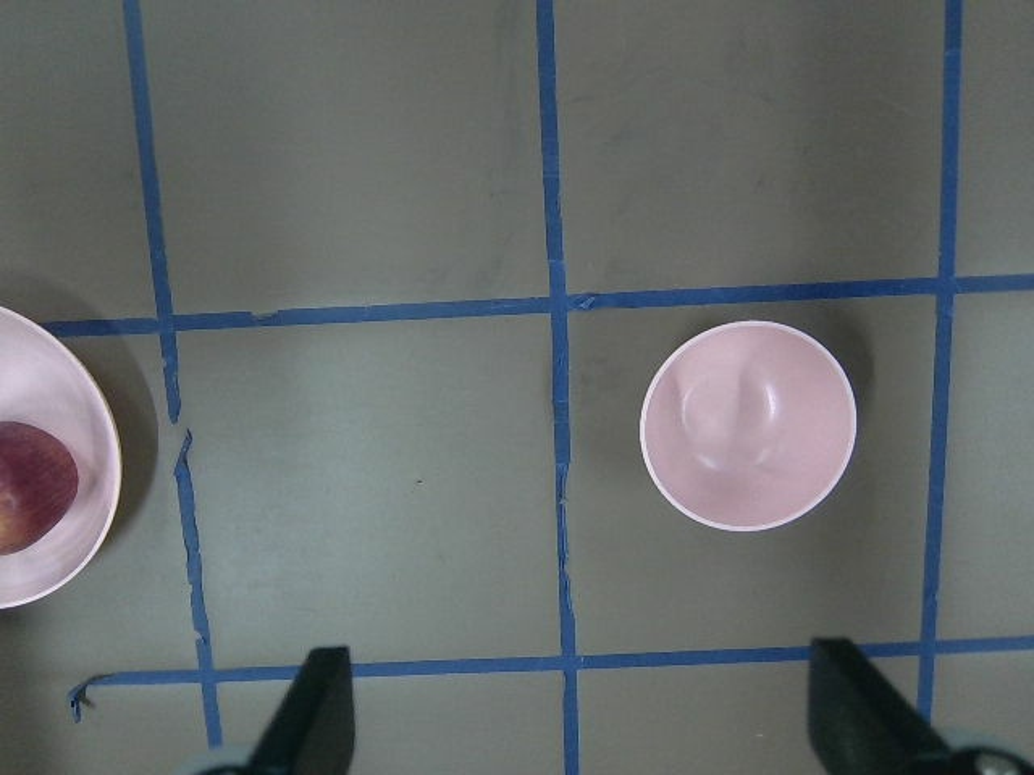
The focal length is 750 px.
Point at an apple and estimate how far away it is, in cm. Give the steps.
Position in the image: (37, 467)
Edge pixels: (39, 430), (39, 538)
Size in the image = 538 − 430 = 108 px
Physical size ≈ 6.6 cm
Distance = focal length × physical size / size in the image = 750 × 6.6 / 108 = 45.8 cm
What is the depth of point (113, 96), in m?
0.44
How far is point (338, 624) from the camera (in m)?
0.49
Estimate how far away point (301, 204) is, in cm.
44.9
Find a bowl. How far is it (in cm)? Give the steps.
Position in the image: (748, 420)
Edge pixels: (640, 426), (855, 426)
Size in the image = 855 − 640 = 215 px
Physical size ≈ 12.1 cm
Distance = focal length × physical size / size in the image = 750 × 12.1 / 215 = 42.2 cm
